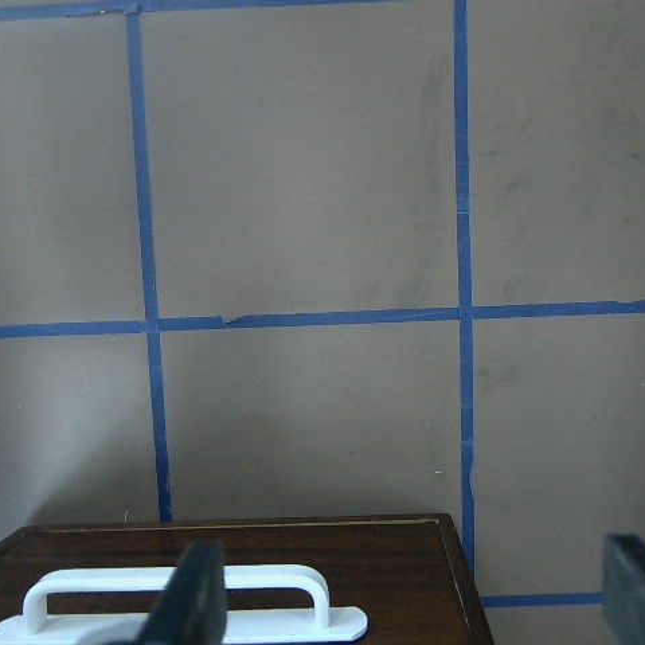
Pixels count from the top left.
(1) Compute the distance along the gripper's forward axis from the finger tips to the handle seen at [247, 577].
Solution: Approx. 16.7 centimetres.
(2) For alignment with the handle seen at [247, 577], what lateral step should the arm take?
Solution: 7.4 centimetres left.
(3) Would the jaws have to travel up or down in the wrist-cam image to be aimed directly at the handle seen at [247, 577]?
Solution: Down.
